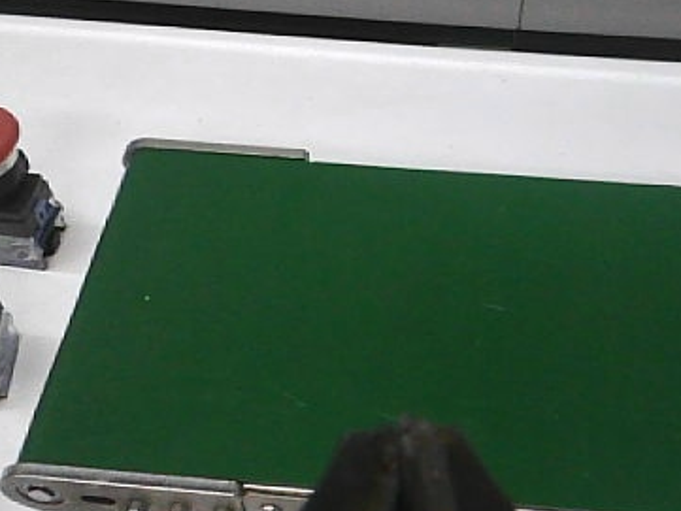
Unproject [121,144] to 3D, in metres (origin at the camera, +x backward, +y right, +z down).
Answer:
(-0.505, -0.116, -0.059)

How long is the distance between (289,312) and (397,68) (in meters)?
0.23

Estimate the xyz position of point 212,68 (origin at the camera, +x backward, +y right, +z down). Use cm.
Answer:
(-54.2, -7.3, -10.7)

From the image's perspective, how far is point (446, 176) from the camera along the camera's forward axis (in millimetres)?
393

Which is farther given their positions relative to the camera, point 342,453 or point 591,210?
point 591,210

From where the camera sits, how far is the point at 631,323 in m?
0.34

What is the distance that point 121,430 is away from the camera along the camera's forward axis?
0.32 metres

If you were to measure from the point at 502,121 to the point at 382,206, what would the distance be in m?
0.16

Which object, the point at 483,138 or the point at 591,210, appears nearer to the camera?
the point at 591,210

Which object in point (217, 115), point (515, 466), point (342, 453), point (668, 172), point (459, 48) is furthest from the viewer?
point (459, 48)

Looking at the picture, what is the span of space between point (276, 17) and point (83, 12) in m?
0.12

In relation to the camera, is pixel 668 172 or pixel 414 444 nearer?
pixel 414 444

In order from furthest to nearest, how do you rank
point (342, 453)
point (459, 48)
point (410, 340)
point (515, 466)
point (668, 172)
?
point (459, 48) > point (668, 172) > point (410, 340) > point (515, 466) > point (342, 453)

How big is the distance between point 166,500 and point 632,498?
15.3 cm

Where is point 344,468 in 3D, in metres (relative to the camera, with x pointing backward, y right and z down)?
(-0.098, 0.000, 0.023)

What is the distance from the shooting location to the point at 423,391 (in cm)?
32.7

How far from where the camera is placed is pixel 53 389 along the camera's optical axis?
333 mm

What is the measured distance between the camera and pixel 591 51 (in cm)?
54.7

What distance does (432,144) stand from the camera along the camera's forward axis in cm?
50.1

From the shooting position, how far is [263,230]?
377 millimetres

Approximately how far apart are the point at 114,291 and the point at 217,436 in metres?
0.08

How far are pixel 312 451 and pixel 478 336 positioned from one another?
7.6cm

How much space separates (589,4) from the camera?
1.712 feet
